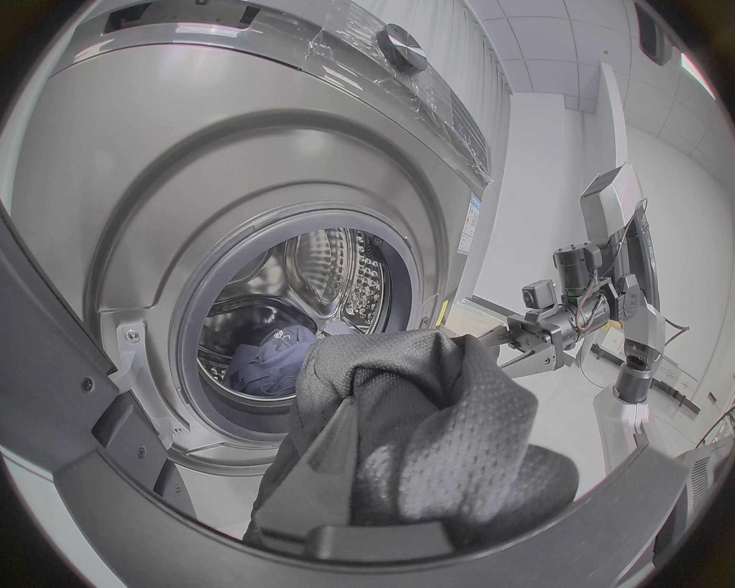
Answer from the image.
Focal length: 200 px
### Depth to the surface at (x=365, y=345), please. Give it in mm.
104 mm

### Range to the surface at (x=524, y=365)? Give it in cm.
16.1 cm

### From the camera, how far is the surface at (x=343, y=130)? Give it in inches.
5.2 in

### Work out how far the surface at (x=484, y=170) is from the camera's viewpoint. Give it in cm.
28.2 cm

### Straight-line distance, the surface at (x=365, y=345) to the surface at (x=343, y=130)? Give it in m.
0.164 m

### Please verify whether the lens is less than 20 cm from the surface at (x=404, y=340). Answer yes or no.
Yes

